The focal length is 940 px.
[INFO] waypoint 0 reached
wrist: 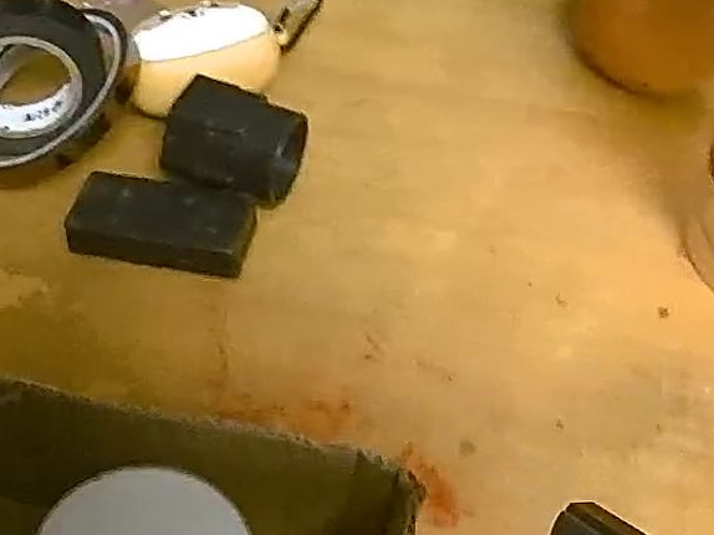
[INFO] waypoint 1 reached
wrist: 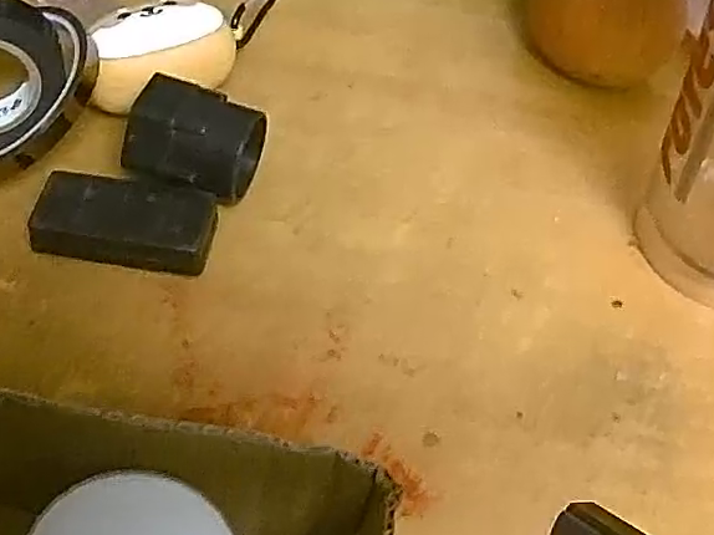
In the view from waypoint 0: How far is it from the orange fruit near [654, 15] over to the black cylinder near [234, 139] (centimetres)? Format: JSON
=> {"answer_cm": 20.2}
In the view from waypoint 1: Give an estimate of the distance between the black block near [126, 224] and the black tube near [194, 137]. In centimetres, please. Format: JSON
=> {"answer_cm": 4.2}
